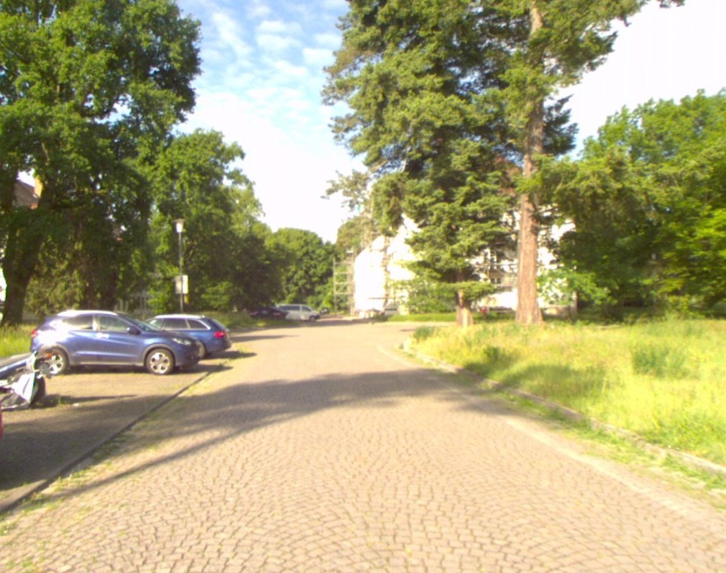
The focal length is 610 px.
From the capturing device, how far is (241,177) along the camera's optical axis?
70680mm

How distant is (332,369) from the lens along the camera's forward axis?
16.1 m

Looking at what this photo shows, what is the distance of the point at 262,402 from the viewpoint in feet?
34.5

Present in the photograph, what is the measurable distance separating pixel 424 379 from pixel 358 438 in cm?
692

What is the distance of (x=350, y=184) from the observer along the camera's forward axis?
3179 centimetres

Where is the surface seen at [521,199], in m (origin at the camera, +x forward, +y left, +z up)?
(29.43, -7.05, 3.94)

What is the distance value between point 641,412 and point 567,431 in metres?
0.96

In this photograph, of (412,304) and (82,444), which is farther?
(412,304)

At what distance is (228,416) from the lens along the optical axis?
30.0 ft

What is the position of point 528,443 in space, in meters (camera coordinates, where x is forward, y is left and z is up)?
(7.90, -2.01, -1.99)

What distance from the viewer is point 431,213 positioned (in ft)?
88.0

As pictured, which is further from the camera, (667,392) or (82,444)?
(667,392)

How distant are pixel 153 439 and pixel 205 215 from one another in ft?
201

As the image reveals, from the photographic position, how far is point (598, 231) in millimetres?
25167

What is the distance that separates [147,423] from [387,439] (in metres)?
3.88

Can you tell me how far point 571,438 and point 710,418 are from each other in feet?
5.75

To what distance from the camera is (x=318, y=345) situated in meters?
25.5

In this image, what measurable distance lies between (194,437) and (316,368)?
875 centimetres

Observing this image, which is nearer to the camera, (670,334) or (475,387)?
(475,387)

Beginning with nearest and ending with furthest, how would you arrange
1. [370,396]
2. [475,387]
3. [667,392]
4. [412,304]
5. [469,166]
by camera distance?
1. [667,392]
2. [370,396]
3. [475,387]
4. [469,166]
5. [412,304]

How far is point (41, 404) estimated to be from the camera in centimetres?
937

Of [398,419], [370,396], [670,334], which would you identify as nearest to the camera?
[398,419]

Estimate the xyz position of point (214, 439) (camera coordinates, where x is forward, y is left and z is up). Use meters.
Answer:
(7.59, 1.96, -1.96)
